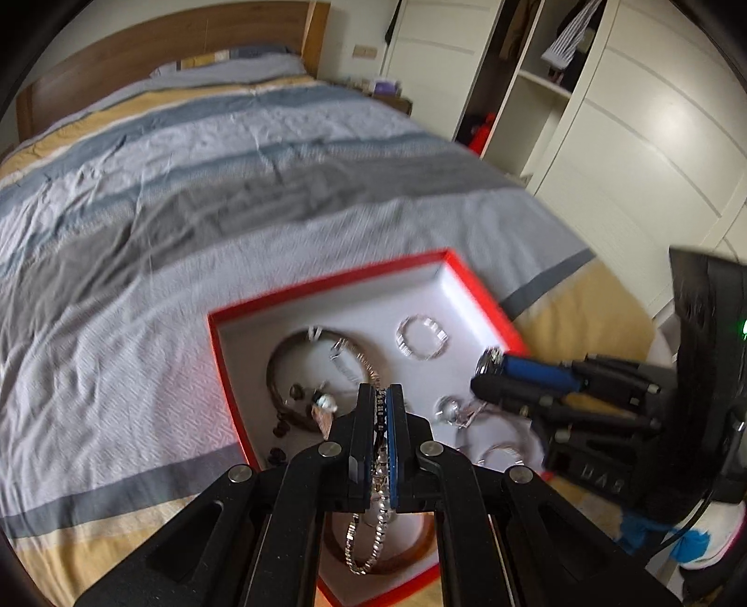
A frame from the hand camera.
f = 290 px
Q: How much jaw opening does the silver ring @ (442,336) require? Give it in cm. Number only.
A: 4.1
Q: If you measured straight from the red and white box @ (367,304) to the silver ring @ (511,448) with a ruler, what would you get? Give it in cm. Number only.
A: 16.8
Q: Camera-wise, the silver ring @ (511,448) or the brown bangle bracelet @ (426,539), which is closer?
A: brown bangle bracelet
